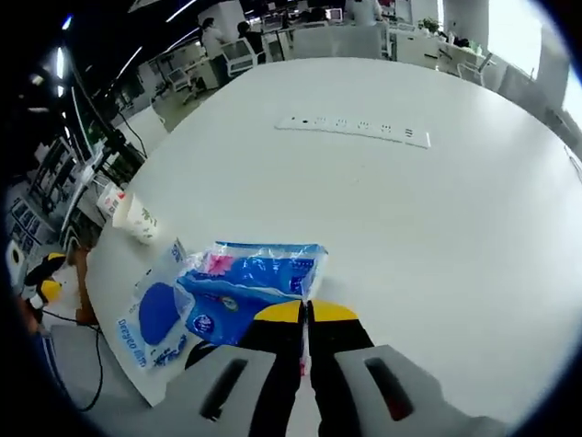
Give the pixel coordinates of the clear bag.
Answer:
(154, 319)

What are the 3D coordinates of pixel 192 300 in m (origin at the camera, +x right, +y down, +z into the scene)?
(-0.091, 0.075, 0.150)

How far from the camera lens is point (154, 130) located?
57.49 inches

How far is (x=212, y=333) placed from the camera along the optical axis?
5.40 inches

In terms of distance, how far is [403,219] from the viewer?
0.664ft

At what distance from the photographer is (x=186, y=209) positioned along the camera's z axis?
301 mm

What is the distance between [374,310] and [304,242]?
10.8 centimetres

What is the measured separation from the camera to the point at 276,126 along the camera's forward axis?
14.29 inches

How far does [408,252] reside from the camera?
18.1cm

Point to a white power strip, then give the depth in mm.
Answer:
(350, 126), 312 mm

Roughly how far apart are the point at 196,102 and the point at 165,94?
152.4 cm

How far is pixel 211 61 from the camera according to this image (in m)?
2.558

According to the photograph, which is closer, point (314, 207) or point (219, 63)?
point (314, 207)

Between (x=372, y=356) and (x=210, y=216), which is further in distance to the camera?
(x=210, y=216)

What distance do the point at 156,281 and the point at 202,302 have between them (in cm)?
14.9

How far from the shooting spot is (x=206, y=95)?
10.489 feet

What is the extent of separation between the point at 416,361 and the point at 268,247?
0.610ft

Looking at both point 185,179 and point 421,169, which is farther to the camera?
point 185,179

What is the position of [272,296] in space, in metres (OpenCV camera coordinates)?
(-0.013, 0.055, 0.129)
